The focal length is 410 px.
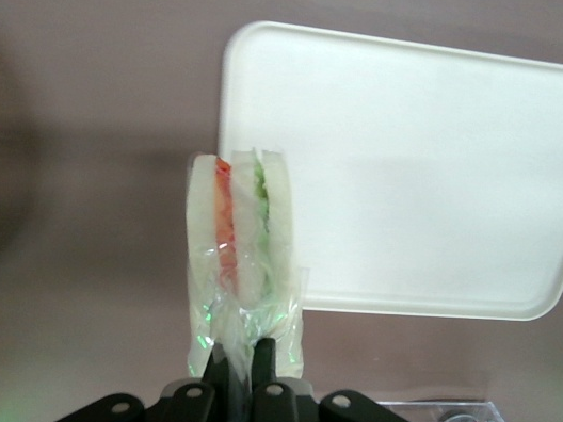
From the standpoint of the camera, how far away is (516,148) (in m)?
0.384

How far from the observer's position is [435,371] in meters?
0.479

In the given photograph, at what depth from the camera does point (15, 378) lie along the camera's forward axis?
1.493ft

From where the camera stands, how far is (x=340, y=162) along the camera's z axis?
38.1 cm

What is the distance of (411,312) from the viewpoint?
44.5cm

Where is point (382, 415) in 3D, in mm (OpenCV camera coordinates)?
(26, 52, 103)

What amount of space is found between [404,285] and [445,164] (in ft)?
0.436

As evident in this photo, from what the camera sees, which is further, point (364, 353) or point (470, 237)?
point (364, 353)

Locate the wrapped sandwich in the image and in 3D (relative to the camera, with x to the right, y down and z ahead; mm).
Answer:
(242, 254), at (-14, 16, 149)

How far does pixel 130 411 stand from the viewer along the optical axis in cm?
10.5

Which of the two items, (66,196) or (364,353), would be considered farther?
(364,353)

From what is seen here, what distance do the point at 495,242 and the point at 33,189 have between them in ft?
1.475

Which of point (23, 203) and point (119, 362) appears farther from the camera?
point (119, 362)

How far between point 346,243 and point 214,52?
21.2 cm

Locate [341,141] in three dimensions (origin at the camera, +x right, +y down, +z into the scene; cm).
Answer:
(5.5, -6.3, 37.4)

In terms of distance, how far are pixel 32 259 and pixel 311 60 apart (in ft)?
1.058

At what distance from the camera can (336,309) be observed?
440 mm

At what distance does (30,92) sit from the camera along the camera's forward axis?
1.149 ft
